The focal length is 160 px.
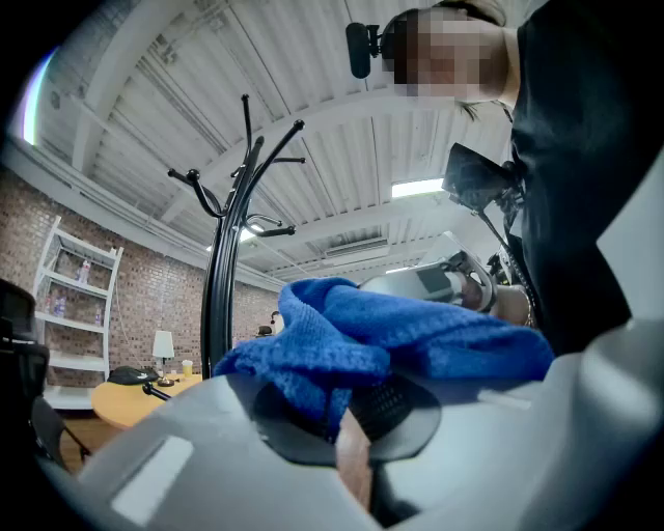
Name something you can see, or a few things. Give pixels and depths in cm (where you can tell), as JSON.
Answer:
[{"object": "pole", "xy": [220, 286], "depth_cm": 21.3}, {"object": "cloth", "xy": [394, 337]}]

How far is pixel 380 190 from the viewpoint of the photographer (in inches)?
92.80

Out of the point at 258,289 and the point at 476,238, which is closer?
the point at 476,238

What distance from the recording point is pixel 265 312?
4.404m

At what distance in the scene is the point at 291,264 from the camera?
13.745 ft

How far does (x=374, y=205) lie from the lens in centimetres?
257.9

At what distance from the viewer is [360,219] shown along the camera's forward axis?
255.3 centimetres

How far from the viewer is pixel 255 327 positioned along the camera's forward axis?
12.645 ft

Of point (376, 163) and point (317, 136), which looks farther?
point (376, 163)

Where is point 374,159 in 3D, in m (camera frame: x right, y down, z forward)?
(0.466, -1.460, 1.783)

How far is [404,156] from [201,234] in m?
3.525

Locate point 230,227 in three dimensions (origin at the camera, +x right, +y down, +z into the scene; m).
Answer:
(-0.196, -0.078, 0.249)

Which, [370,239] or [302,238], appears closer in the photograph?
[302,238]

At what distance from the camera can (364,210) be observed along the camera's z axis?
8.373 feet

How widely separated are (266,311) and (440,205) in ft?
16.609

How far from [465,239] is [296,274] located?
4.523m

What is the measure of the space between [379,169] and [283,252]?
105.58 inches

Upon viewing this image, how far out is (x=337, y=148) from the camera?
1575 mm
